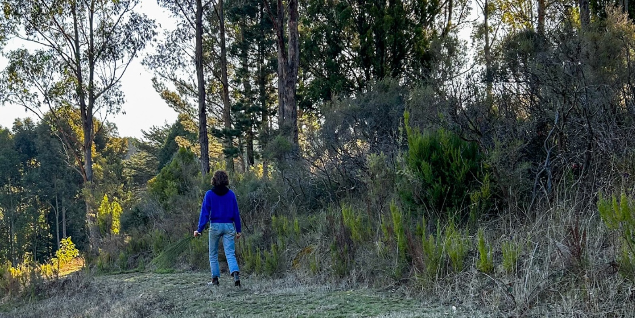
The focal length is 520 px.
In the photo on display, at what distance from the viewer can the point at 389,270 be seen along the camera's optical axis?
693cm

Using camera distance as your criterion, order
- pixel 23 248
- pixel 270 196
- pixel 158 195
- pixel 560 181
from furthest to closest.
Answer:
pixel 23 248 → pixel 158 195 → pixel 270 196 → pixel 560 181

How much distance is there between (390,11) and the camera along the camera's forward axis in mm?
19562

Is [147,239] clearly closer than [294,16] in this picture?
Yes

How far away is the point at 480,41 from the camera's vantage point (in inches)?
739

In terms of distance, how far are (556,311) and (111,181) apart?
4130cm

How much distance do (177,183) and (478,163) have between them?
1233cm

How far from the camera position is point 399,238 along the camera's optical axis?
685cm

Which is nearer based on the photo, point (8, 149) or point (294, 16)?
point (294, 16)

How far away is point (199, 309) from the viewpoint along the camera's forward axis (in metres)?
6.16

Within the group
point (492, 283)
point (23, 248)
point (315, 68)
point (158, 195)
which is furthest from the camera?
point (23, 248)

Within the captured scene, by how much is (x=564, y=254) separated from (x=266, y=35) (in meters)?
25.0

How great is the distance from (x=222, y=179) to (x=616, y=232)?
17.4 feet

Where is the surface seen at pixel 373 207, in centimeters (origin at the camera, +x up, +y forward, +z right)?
(-81, 877, 94)

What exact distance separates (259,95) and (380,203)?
21793mm

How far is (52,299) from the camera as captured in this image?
8008 mm

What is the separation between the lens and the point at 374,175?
8.97 m

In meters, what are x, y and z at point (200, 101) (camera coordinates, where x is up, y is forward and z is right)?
(2.25, 20.62, -4.62)

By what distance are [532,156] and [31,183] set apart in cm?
4427

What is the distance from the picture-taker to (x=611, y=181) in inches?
251

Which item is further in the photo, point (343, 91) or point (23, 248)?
point (23, 248)

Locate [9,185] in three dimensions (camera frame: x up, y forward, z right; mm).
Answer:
(-2163, 43406, -25609)

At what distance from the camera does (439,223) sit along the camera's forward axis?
24.9ft
